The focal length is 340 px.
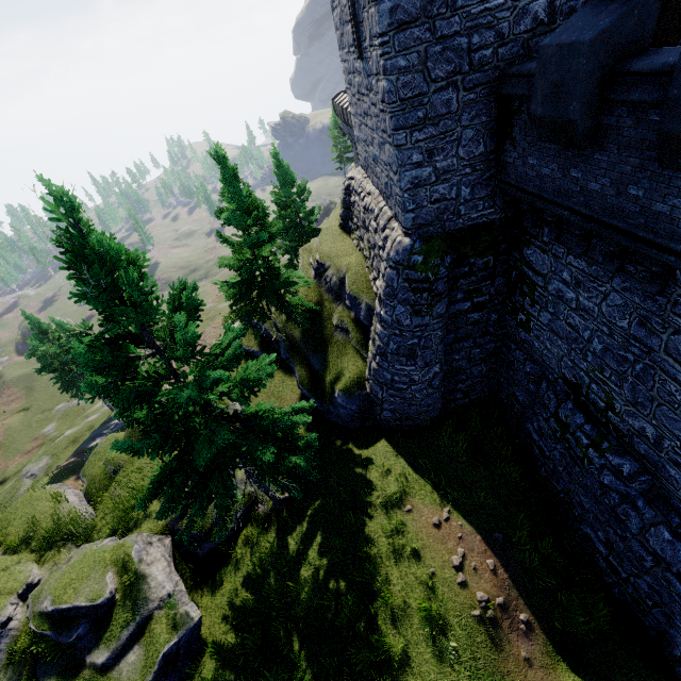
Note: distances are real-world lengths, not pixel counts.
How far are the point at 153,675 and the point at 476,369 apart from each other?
1474 cm

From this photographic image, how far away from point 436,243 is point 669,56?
6.25 meters

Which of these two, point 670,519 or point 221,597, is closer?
point 670,519

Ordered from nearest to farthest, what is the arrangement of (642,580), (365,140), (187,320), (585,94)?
(585,94) → (187,320) → (642,580) → (365,140)

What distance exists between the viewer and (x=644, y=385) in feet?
26.5

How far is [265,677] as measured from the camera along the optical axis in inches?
385

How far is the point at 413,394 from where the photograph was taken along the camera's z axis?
1366 cm

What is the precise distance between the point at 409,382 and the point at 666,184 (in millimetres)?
9202

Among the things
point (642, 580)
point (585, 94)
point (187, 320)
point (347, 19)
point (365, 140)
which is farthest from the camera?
point (365, 140)

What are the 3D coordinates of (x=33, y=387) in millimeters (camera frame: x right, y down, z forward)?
(-57672, 8896, 63969)

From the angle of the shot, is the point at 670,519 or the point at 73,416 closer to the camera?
the point at 670,519

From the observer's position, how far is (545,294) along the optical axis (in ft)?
34.8

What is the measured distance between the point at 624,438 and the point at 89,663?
55.7 ft

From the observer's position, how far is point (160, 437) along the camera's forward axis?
326 inches

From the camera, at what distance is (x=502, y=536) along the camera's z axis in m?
10.8

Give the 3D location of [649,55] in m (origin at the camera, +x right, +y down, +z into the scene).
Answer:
(5.24, -4.83, 5.77)

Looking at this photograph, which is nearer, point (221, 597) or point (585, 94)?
point (585, 94)

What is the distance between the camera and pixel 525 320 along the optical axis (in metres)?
12.2

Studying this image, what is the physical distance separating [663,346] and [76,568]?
18.6 meters

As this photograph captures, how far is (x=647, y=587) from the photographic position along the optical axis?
8891 millimetres

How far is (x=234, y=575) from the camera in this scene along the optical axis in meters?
12.5

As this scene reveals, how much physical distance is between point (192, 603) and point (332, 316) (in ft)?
42.0

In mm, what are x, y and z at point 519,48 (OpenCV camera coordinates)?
(4505, -7338, 8555)
